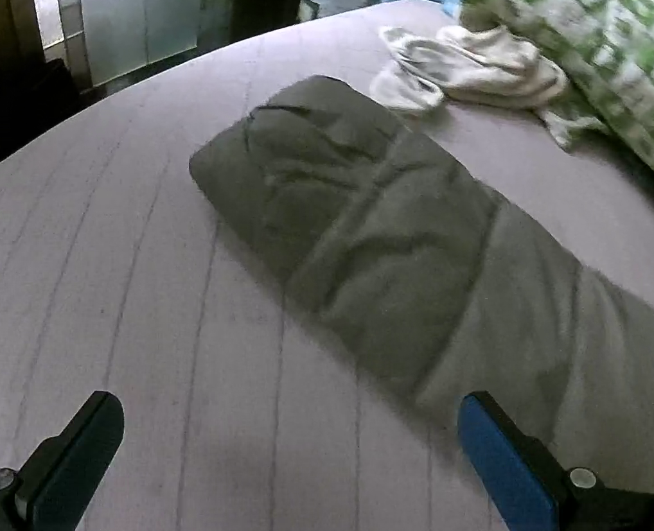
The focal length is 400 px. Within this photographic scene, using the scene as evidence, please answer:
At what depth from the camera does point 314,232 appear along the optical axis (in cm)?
15.7

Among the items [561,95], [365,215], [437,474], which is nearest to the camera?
[437,474]

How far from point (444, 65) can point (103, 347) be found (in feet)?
0.931

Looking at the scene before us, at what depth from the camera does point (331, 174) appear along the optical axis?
0.548ft

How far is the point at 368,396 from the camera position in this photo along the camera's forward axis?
13.8cm

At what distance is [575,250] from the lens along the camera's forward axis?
0.752ft

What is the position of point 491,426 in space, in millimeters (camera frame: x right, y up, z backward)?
(42, -39, -88)

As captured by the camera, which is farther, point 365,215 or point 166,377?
point 365,215

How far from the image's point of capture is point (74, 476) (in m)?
0.066

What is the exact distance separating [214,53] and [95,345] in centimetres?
20.5

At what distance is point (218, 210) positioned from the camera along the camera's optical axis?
16.4 centimetres

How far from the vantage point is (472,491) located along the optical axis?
0.128m

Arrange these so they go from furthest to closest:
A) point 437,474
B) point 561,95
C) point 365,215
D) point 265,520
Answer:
point 561,95
point 365,215
point 437,474
point 265,520

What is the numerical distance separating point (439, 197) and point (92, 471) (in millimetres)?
170

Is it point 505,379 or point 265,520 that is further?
point 505,379

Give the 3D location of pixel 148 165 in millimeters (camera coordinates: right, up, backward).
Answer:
(-82, 47, -168)

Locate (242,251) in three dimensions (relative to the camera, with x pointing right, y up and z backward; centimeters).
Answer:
(-3.4, 0.6, -15.9)

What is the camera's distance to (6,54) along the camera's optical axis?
0.327 metres

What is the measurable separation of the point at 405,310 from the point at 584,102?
0.314 meters

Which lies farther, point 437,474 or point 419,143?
point 419,143

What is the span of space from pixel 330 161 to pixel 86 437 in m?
0.140

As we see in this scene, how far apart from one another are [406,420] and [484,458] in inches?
1.95

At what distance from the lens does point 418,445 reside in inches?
5.22
